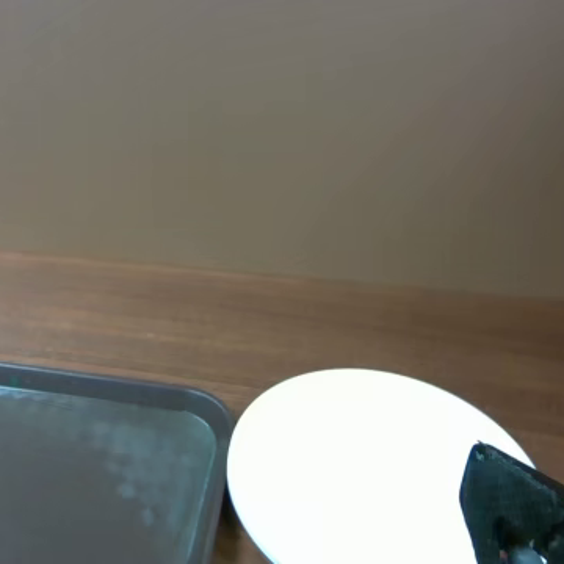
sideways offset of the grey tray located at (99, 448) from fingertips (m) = 0.084 left
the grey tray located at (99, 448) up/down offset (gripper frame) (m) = 0.183 down
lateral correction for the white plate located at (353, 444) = right
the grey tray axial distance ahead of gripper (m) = 0.201
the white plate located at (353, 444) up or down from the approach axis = down
